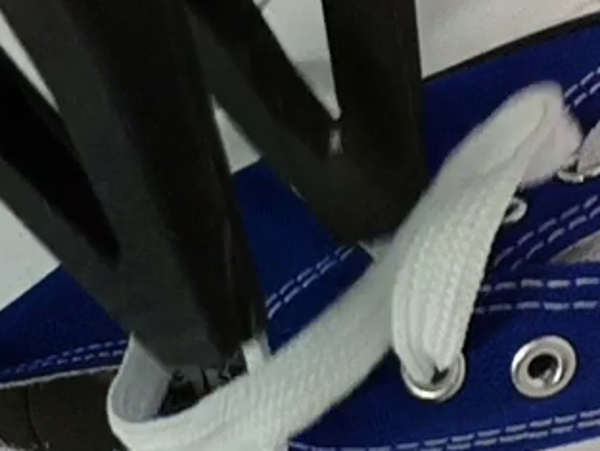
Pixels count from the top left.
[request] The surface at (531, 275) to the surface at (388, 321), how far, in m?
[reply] 0.023 m
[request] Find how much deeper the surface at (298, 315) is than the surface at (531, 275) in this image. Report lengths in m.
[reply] 0.029 m
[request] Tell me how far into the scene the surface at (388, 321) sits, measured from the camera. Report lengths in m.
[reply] 0.085 m
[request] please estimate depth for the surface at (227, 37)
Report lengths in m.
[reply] 0.102 m
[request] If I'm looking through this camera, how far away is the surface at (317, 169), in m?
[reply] 0.101 m
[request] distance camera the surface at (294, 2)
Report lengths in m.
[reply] 0.183 m
